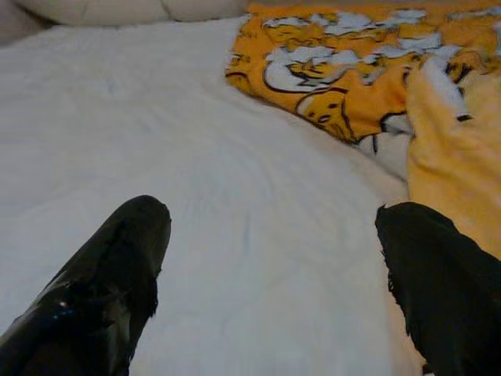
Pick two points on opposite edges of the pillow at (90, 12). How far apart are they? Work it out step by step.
Actual size ≈ 43.5 cm
Edges: (34, 12), (167, 12)
Apparent size = 167 - 34 = 133 px
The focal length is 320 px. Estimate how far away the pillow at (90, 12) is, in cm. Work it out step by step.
Depth = focal length · actual size / apparent size = 320 · 43.5 / 133 = 104.7 cm
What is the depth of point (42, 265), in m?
0.305
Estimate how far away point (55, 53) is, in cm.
83.3
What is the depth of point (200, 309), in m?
0.264
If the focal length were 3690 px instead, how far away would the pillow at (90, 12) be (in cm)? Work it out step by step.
Depth = focal length · actual size / apparent size = 3690 · 43.5 / 133 = 1206.9 cm
